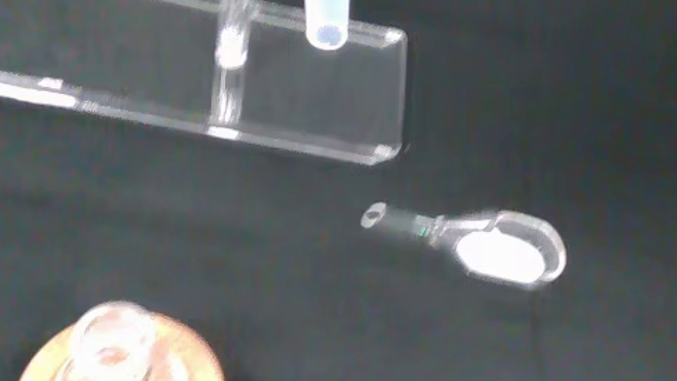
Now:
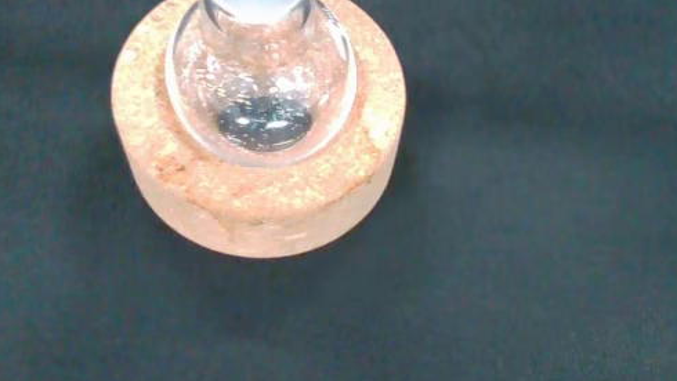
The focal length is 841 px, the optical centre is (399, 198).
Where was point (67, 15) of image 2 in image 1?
out of view
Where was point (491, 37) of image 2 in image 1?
[300, 338]
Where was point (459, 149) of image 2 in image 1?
out of view
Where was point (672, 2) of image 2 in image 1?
[434, 309]
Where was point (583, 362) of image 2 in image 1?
out of view
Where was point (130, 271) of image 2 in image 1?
out of view
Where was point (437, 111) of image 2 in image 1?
out of view
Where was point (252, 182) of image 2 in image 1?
out of view
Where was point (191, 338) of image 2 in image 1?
out of view
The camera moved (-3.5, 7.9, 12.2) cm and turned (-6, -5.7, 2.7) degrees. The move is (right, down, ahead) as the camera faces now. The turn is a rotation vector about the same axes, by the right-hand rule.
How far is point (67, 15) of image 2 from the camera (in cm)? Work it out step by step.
Match in image 1: out of view, so can't triangulate
Estimated depth: about 26.4 cm
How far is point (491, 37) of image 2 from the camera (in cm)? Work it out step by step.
Match in image 1: (300, 338)
Lens distortion: small
Without the rotation = (300, 338) rotated by (6, 5.7, -2.7) degrees = (389, 251)
Shift in y = 251 - 37 = 214 px
Pixels from centre = 251 - 198 = 53 px
Depth = (focal length * move down - pixels from centre * move ahead) / shift = (841 * 7.9 - 53 * 12.2) / 214 = (6643.9 - 646.6) / 214 = 5997.3 / 214 = 28.0 cm
